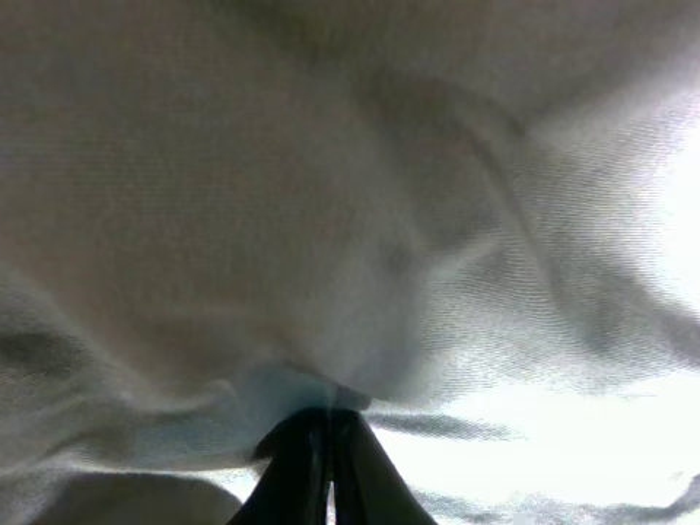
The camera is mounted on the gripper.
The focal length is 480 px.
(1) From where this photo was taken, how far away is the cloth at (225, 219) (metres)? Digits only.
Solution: 0.070
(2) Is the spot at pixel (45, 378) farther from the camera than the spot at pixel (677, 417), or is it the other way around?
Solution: spot at pixel (677, 417)
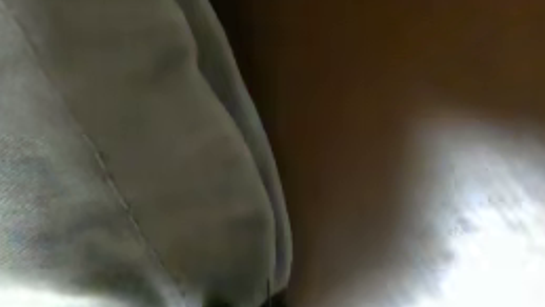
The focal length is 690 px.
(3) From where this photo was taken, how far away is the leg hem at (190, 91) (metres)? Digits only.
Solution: 0.094
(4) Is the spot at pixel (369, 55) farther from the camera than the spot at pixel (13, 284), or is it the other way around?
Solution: spot at pixel (13, 284)
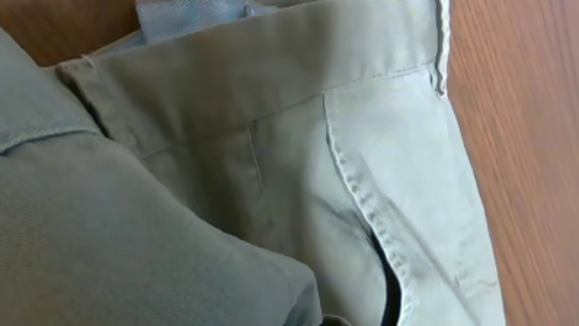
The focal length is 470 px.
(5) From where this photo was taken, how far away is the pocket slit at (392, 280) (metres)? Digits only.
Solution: 0.266
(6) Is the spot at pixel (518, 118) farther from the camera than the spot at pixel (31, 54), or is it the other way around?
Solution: spot at pixel (518, 118)
